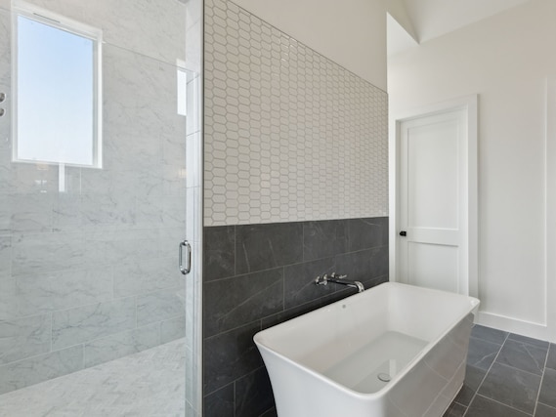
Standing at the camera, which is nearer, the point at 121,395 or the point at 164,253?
the point at 121,395

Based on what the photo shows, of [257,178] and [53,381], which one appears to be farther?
[53,381]

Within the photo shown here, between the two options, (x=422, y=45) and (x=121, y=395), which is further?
(x=422, y=45)

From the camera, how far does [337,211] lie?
6.45 ft

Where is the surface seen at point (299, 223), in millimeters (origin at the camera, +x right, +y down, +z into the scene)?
(134, 90, 1691)

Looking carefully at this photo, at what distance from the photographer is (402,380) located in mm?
1004

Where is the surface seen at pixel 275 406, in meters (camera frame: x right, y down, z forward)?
(-0.01, 1.11, 1.54)

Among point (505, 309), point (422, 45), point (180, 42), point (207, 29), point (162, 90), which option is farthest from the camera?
point (422, 45)

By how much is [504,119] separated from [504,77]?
1.30 ft

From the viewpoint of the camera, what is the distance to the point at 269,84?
153cm

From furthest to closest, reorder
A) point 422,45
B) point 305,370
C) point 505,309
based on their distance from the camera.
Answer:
point 422,45, point 505,309, point 305,370

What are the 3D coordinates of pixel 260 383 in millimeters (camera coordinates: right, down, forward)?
(-91, 921, 1451)

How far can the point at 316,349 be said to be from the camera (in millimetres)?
1515

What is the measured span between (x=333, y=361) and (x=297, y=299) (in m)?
0.41

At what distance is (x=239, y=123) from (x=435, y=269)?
282 cm

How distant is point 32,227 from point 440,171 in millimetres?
3652

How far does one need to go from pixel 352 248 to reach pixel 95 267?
77.9 inches

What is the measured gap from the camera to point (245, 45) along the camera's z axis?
142cm

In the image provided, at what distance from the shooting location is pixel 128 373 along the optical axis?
1.95 meters

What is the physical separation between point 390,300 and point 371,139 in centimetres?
131

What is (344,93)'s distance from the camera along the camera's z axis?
205cm

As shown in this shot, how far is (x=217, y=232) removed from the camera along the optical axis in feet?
4.28

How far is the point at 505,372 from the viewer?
1.97 m
